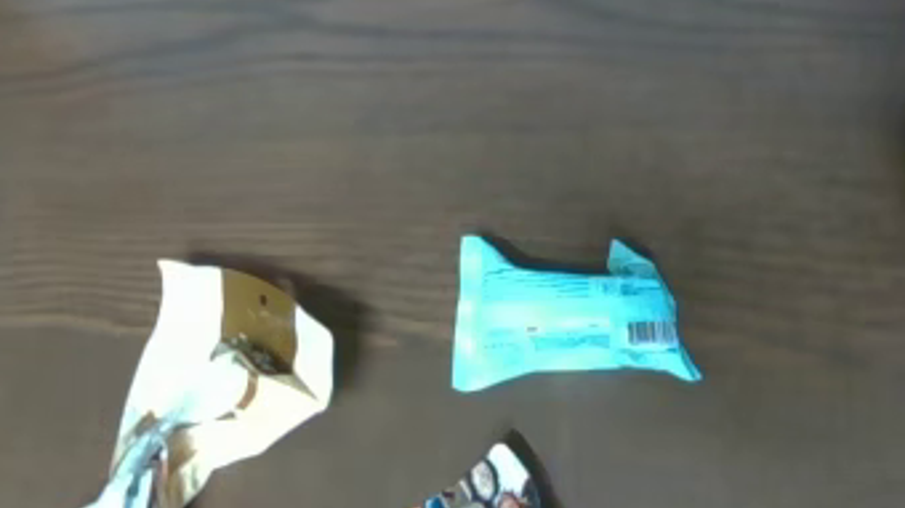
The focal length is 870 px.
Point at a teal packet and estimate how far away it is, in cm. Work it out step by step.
Pixel: (546, 320)
Endpoints: (459, 312), (674, 312)
Apparent span = 674 − 459 = 215 px
Physical span ≈ 11.0 cm
Depth = focal length × physical span / apparent span = 870 × 11.0 / 215 = 44.5 cm
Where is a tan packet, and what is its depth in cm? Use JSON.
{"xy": [232, 371], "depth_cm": 47.6}
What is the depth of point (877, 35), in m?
0.486
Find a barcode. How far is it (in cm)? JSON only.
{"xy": [648, 333], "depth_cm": 42.7}
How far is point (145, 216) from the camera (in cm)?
60.5
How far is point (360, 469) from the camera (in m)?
0.485
